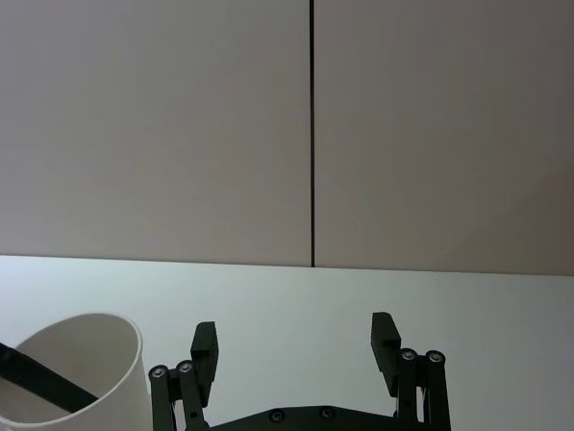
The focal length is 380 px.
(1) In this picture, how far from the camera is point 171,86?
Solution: About 40.7 cm
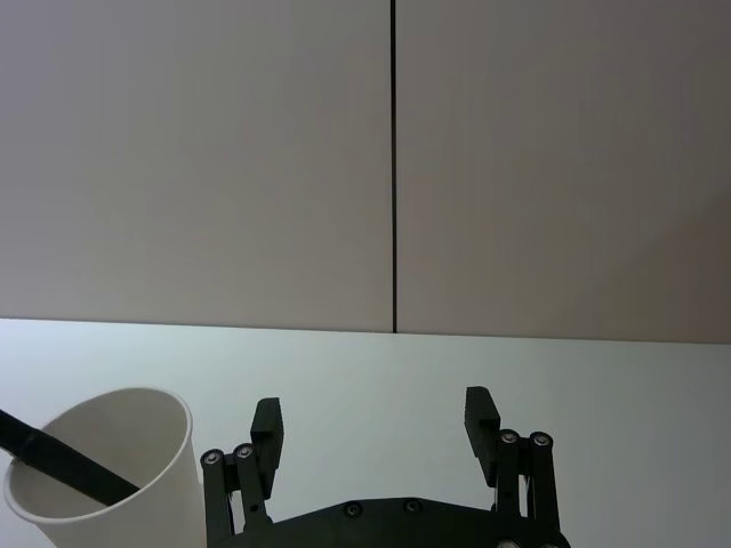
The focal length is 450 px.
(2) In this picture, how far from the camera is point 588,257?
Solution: About 43.1 cm
